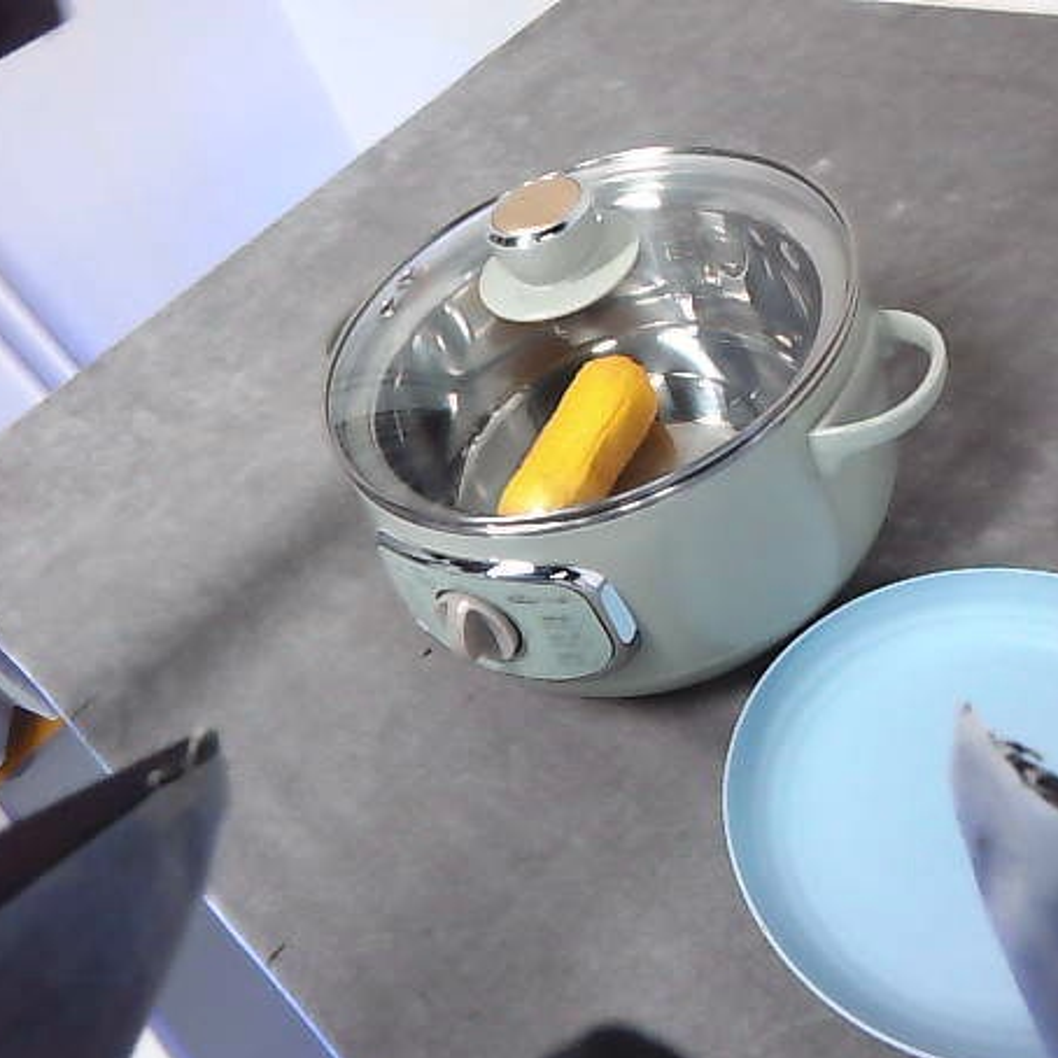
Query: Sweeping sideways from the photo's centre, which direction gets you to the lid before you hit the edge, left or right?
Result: Right
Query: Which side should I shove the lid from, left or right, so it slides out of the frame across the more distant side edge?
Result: Right
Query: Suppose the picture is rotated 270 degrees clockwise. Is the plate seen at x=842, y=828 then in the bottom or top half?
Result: Top
